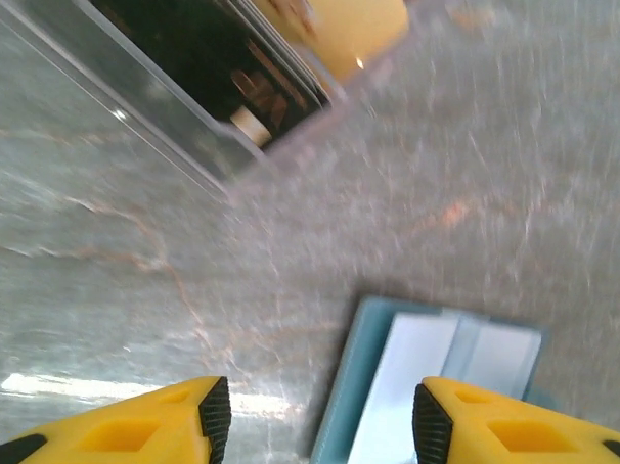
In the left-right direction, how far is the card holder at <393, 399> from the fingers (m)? I'd say 0.040 metres to the right.
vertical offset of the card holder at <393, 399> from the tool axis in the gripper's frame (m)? The gripper should go 0.102 metres down.
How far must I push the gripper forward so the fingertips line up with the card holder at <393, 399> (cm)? 9.6 centimetres ahead.
